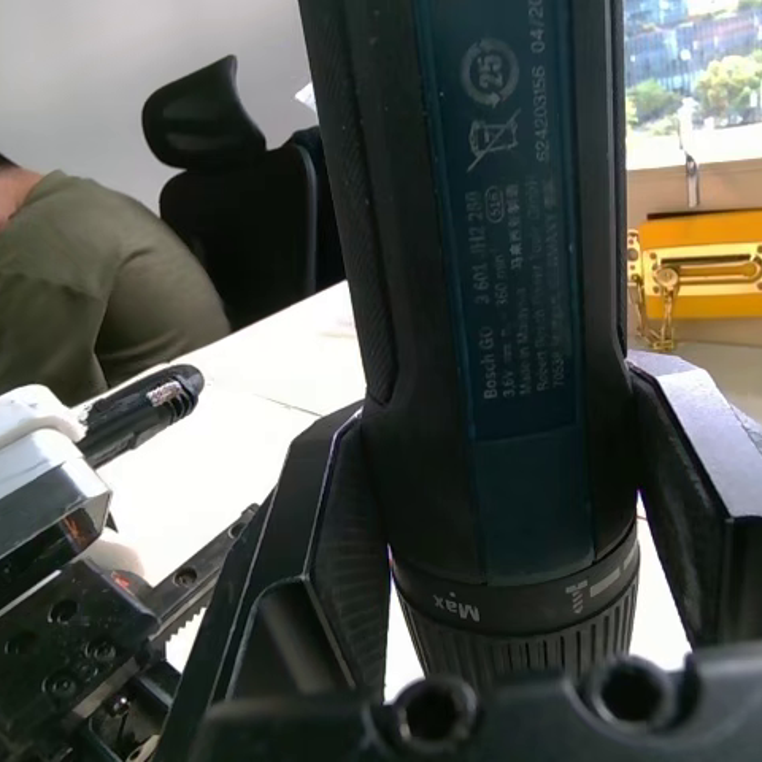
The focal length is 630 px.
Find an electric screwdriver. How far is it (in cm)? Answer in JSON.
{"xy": [472, 115], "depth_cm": 6.1}
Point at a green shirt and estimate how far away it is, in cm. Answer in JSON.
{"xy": [91, 294], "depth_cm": 81.0}
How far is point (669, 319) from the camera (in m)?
0.322
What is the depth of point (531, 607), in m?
0.081
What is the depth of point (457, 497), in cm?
7.5
